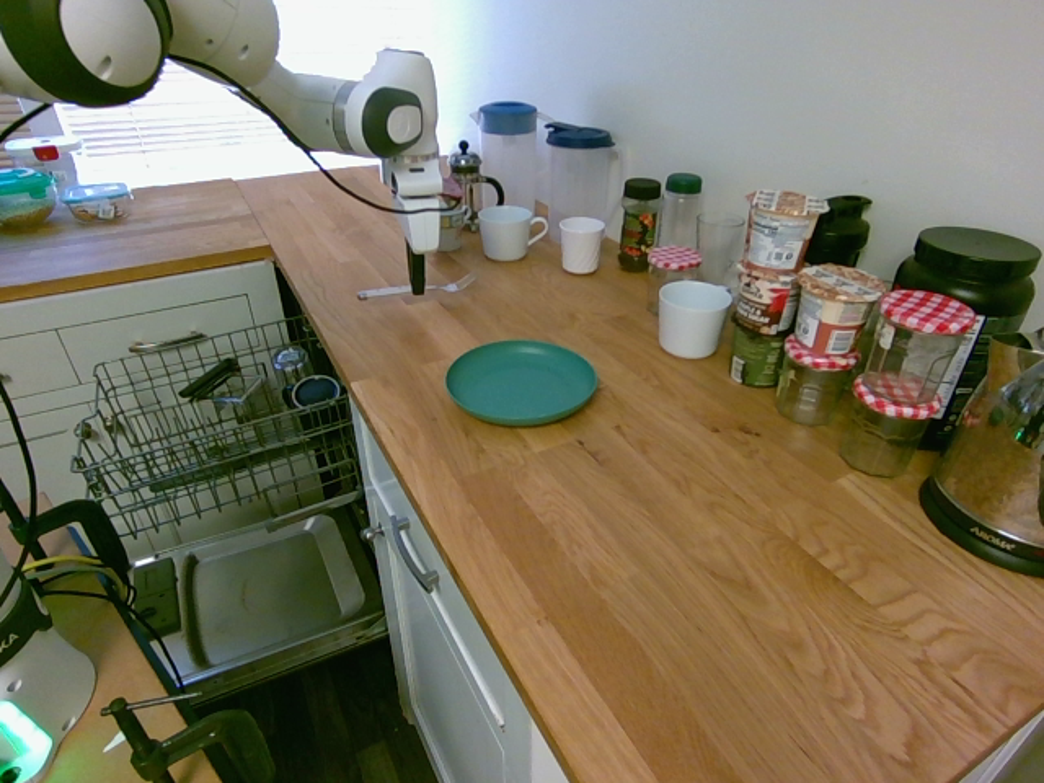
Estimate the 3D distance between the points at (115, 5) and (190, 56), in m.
0.15
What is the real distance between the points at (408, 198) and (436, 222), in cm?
5.0
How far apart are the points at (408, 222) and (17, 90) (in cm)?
46.0
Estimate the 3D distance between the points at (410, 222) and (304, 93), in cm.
20.3
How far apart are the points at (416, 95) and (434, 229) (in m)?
0.17
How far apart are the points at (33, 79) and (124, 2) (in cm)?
8.2
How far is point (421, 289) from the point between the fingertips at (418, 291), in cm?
1.2
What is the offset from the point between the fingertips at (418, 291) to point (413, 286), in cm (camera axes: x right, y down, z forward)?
-0.5, -0.5, -1.8
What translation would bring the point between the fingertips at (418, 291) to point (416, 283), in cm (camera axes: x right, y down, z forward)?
0.1, -1.0, -2.1
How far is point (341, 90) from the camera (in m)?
0.78
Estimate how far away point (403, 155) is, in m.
0.88
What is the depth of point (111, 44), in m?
0.43
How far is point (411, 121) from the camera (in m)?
0.81
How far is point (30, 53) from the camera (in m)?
0.41
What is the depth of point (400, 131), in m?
0.80
